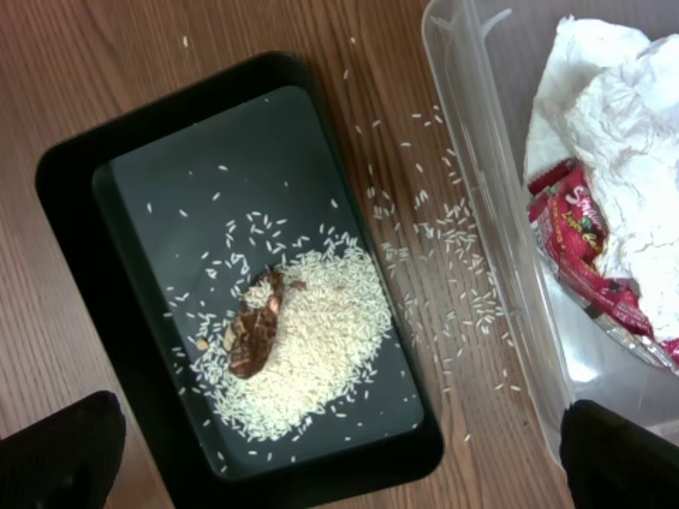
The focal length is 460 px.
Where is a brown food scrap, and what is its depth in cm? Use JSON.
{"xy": [253, 327], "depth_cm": 29.4}
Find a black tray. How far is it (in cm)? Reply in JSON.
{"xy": [245, 122], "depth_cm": 29.6}
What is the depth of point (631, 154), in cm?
23.4
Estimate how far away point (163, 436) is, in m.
0.314
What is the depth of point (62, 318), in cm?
33.5
